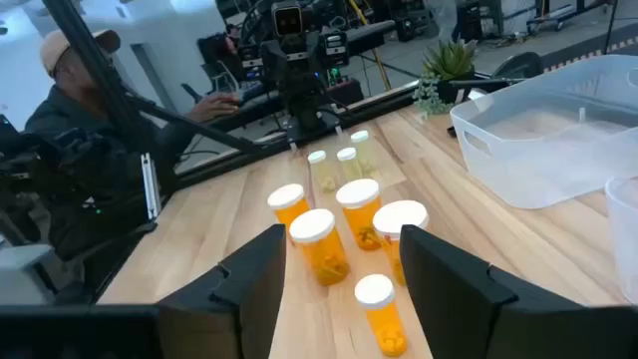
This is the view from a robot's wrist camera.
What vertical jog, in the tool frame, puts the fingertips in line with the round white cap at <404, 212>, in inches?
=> Go 2.5 inches down.
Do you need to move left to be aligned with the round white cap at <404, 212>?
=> nope
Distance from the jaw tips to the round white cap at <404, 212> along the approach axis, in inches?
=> The round white cap at <404, 212>: 5.9 inches.
